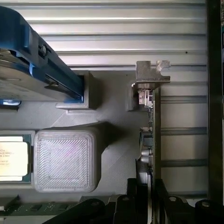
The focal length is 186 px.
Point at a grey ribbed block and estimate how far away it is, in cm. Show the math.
Location: (65, 161)
Endpoints: (68, 127), (68, 192)
Size in the image = 192 - 127 = 65 px
Physical size ≈ 2.9 cm
Distance = focal length * physical size / size in the image = 186 * 2.9 / 65 = 8.3 cm
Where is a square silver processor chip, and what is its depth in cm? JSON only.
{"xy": [8, 157], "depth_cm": 20.2}
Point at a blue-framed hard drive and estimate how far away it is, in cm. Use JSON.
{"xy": [22, 59], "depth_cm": 8.6}
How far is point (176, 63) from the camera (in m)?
0.233
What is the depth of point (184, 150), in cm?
23.0
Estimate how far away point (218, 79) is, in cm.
21.2
